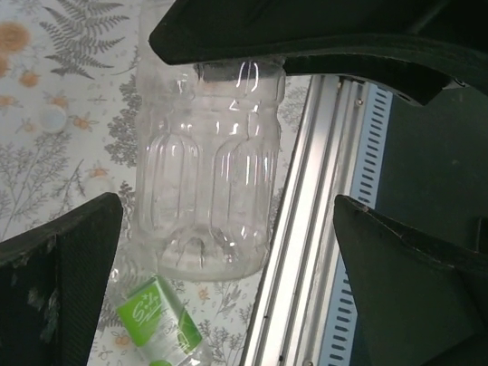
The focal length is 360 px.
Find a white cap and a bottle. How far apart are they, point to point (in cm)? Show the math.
White cap: pixel (52, 115), depth ≈ 40.3 cm
Bottle: pixel (163, 332), depth ≈ 32.8 cm
Offset across the image ≈ 25.2 cm
Depth offset = 40.3 − 32.8 = 7.5 cm
Straight-line distance = √(offset across the image² + depth offset²) = √(25.2² + 7.5²) = 26.3 cm
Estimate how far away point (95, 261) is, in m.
0.121
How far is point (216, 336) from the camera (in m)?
0.394
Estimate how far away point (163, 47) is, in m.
0.125
